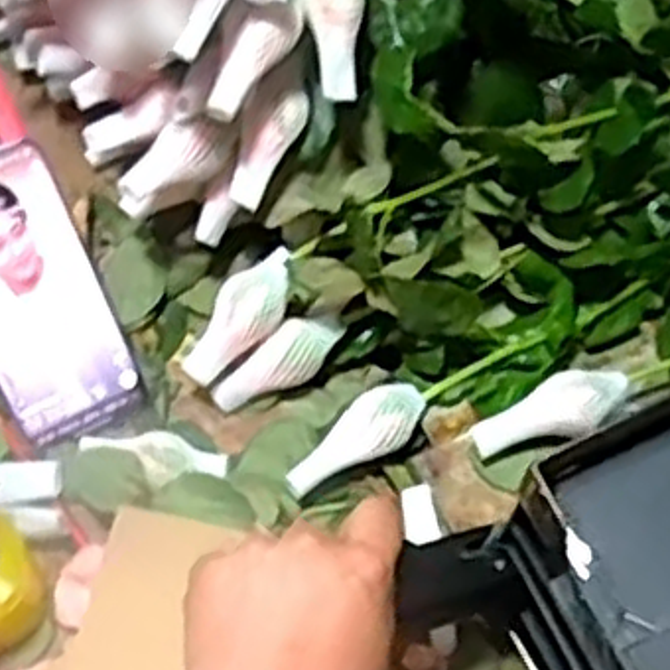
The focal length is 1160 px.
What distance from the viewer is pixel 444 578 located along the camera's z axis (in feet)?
1.805

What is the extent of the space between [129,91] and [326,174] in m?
0.121

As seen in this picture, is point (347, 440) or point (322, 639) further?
point (347, 440)

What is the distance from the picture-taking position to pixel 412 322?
602 mm

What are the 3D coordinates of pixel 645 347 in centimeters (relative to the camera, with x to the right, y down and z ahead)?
(17.4, 0.8, 65.9)

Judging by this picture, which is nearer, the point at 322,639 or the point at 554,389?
the point at 322,639

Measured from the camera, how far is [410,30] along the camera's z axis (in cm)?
60.4

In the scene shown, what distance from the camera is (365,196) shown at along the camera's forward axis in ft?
2.161

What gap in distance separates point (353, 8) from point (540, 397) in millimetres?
217

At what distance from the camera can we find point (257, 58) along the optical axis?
57.6 centimetres

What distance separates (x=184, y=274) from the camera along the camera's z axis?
27.12 inches

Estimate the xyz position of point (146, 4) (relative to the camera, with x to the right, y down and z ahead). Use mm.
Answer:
(-87, -151, 552)

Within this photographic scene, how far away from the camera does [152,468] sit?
1.995ft

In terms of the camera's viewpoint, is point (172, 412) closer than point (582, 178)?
No

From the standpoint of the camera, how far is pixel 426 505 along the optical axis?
1.993ft

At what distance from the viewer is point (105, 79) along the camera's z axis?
660 mm

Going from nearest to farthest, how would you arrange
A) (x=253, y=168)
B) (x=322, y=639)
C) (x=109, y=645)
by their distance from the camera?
(x=322, y=639) → (x=109, y=645) → (x=253, y=168)

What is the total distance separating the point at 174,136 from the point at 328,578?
263 millimetres

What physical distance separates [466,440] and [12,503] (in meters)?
0.242

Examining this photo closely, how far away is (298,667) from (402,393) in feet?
0.696

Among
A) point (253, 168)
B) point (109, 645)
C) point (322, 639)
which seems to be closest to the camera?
point (322, 639)

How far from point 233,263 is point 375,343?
0.098 metres

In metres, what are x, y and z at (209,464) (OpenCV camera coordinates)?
(-0.067, 0.069, 0.618)
